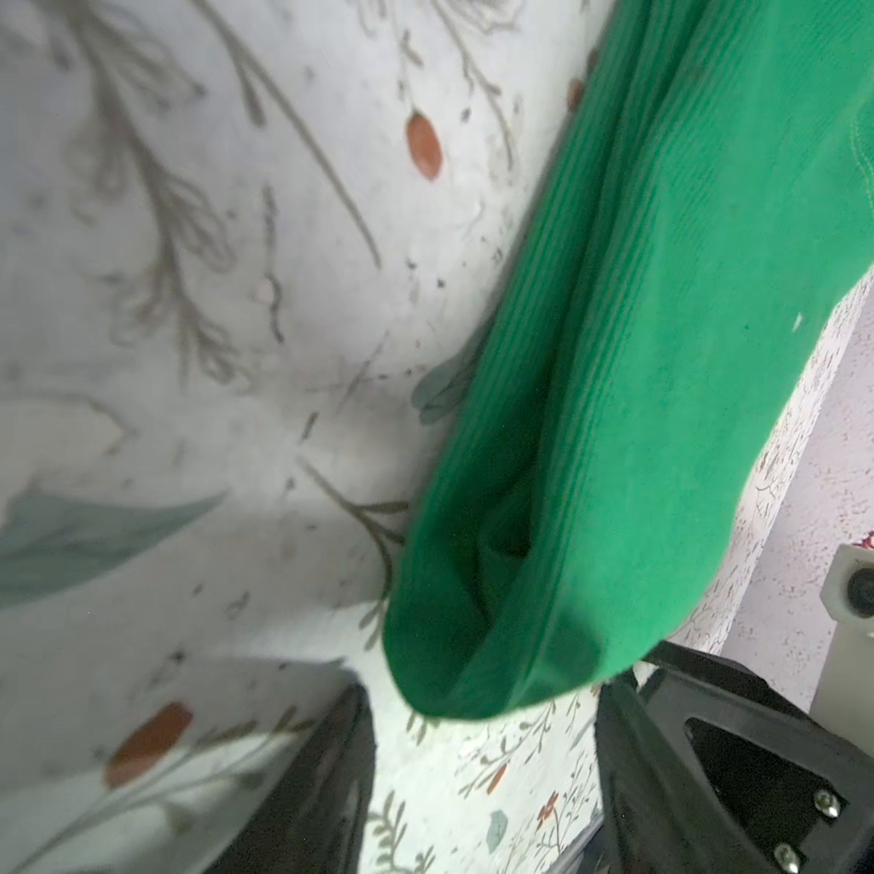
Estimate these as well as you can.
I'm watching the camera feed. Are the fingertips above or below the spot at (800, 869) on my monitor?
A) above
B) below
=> A
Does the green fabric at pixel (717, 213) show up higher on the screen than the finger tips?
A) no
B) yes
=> B
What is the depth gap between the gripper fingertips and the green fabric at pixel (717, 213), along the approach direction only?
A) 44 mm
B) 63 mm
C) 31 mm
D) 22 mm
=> A
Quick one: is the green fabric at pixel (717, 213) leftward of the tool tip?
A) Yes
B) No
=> B
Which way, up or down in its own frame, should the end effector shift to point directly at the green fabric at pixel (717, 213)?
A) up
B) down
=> A
